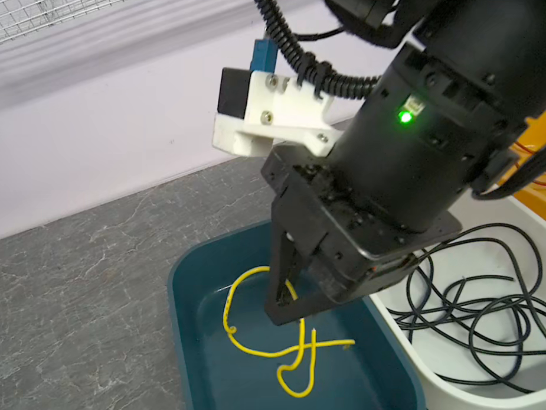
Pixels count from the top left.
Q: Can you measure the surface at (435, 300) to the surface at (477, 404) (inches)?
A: about 5.6 inches
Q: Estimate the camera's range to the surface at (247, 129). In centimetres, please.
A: about 23.5 centimetres
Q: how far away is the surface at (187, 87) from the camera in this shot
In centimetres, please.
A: about 61.5 centimetres
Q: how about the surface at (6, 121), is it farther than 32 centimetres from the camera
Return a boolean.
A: true
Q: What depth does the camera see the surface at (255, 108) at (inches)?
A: about 9.1 inches
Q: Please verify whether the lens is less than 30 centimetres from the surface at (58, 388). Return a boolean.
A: false
